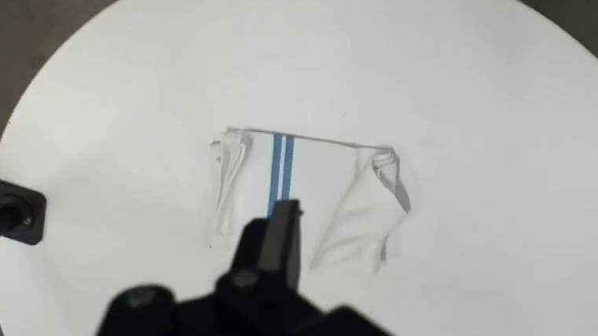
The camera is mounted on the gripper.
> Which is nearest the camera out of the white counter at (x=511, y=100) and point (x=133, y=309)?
Point (x=133, y=309)
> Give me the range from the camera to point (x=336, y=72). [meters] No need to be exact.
Roughly 0.63 m
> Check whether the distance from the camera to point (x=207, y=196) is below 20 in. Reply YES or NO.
NO
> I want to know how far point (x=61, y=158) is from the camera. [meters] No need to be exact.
Roughly 0.74 m
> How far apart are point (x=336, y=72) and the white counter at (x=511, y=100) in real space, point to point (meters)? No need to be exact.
Roughly 0.19 m
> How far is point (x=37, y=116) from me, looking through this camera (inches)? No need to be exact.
Roughly 28 in
